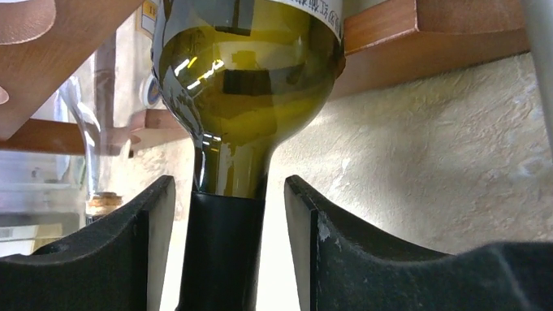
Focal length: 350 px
Which way would a fan aimed from the scalloped rail @ (24, 41) at the wine bottle @ (248, 62) push the air, right or left as seen by the camera?
right
In standard image coordinates, is the x value of the scalloped rail @ (24, 41) greater than half the image width?
no
